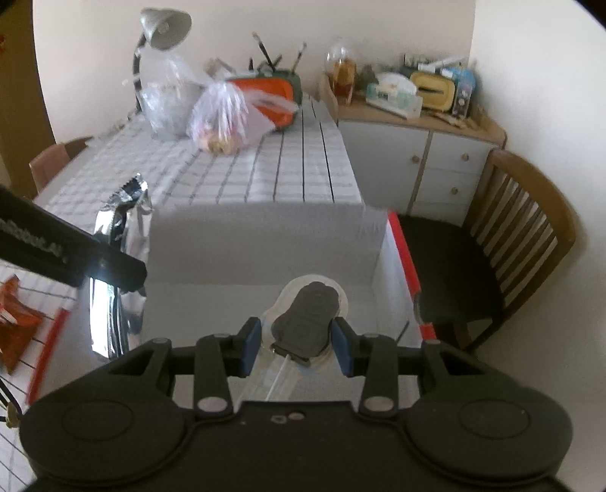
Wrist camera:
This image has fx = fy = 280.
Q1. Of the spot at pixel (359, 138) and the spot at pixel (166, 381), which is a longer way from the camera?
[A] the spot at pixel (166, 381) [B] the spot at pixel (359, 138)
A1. [B] the spot at pixel (359, 138)

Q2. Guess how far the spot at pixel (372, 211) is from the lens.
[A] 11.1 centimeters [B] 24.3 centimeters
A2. [B] 24.3 centimeters

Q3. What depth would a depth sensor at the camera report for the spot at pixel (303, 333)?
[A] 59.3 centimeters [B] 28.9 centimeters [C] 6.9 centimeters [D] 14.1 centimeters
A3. [D] 14.1 centimeters

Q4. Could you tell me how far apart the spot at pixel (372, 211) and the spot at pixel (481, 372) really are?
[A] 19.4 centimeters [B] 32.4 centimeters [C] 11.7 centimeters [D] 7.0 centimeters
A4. [A] 19.4 centimeters

